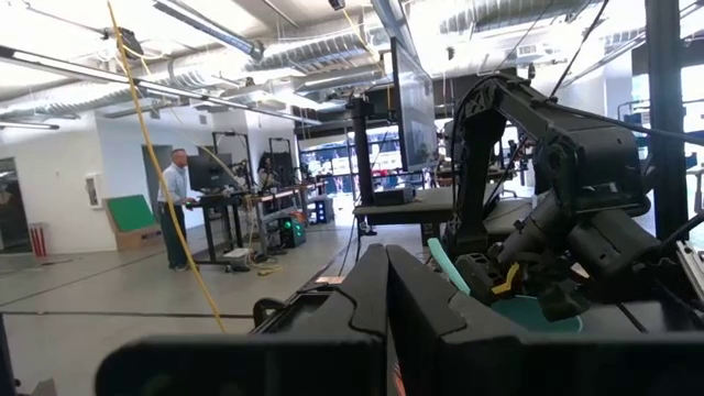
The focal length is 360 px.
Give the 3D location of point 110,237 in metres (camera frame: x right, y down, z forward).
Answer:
(-4.068, 0.593, 5.873)

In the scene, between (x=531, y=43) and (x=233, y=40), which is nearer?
(x=233, y=40)

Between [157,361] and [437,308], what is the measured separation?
4.8 centimetres

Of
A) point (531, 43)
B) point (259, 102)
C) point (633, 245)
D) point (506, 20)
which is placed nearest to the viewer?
point (633, 245)

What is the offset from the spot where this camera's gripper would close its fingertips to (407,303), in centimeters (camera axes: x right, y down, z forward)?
(0.2, 0.3, -3.1)

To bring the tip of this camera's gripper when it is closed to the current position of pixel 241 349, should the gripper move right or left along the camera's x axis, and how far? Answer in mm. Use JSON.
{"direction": "left", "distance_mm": 21}

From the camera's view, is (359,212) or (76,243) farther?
(76,243)

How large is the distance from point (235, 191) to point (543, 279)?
14.797ft

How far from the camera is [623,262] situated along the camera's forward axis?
0.312 metres

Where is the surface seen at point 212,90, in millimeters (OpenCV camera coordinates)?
(-2142, -1670, 5345)

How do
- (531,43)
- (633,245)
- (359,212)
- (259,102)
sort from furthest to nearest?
(259,102) → (531,43) → (359,212) → (633,245)

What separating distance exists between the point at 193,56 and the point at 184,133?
1.591 meters

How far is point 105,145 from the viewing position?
18.673 feet

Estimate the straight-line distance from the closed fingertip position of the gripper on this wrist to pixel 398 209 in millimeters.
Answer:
1145

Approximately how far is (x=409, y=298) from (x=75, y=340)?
146.39 inches

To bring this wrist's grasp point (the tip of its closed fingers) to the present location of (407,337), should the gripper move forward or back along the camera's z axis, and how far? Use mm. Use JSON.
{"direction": "back", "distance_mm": 30}

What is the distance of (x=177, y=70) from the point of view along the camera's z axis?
455.3 centimetres

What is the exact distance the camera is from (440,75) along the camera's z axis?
5120mm

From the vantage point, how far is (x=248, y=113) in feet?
19.059

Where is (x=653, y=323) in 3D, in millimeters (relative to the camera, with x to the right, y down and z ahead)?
(463, 190, 545)

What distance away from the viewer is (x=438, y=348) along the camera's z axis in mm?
61

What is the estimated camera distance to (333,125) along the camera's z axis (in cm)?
567.6

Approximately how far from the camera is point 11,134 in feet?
18.746

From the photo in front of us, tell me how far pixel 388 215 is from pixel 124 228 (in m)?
5.750

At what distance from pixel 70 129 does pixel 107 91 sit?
140.0 cm

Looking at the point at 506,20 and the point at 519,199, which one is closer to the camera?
the point at 519,199

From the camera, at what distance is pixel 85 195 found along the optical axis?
5815 mm
